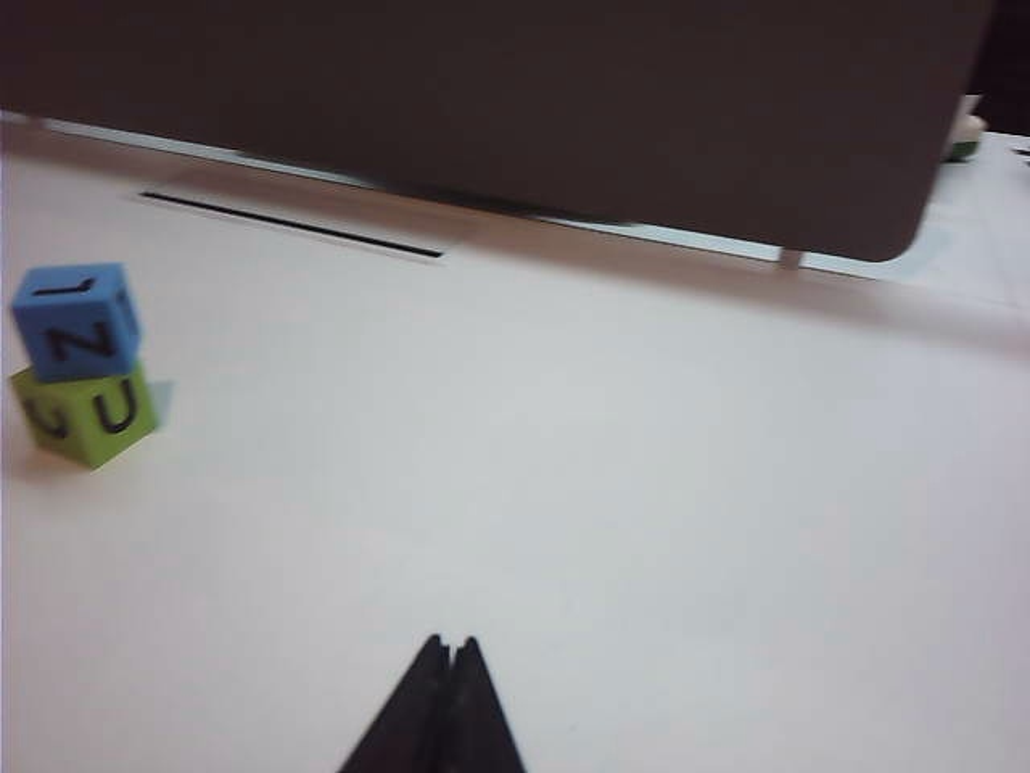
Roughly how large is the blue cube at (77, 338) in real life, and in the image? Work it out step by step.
True span ~ 6.5 cm
Opposite edges: (71, 266), (81, 377)
Span in pixels = sqrt((81 - 71)**2 + (377 - 266)**2) = 111 px
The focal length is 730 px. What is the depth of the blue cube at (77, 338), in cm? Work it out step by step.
Depth = focal length * true span / span in pixels = 730 * 6.5 / 111 = 42.7 cm
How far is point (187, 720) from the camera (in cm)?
30.7
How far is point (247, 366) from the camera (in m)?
0.537
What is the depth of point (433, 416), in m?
0.494
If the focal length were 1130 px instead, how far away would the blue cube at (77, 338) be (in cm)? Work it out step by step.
Depth = focal length * true span / span in pixels = 1130 * 6.5 / 111 = 66.2 cm
